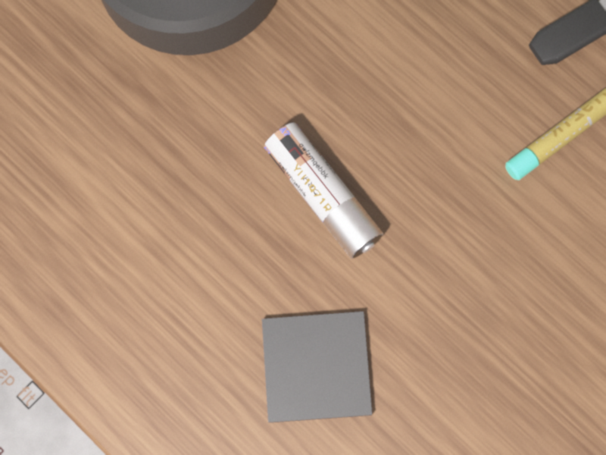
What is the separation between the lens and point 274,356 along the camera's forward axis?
505mm

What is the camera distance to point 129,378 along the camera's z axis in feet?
1.68

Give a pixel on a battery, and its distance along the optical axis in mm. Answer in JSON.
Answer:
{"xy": [323, 190], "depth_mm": 507}

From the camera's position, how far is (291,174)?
514 mm

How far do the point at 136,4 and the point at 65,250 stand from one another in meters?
0.12

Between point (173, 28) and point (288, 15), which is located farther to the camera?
point (288, 15)

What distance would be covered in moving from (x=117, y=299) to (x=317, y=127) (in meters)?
0.12

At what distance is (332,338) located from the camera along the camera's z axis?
0.51m

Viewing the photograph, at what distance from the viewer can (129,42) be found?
54.5 cm

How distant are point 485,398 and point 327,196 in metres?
0.11

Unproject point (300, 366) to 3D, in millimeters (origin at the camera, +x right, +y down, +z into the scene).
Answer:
(-1, 61, 503)

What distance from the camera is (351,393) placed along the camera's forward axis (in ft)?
1.64

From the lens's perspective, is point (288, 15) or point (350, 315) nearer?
point (350, 315)

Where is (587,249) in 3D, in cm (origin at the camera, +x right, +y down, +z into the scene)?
(12.7, 1.0, 51.6)

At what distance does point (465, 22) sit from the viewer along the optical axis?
0.54 metres

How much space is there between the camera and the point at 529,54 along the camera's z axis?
1.762 ft
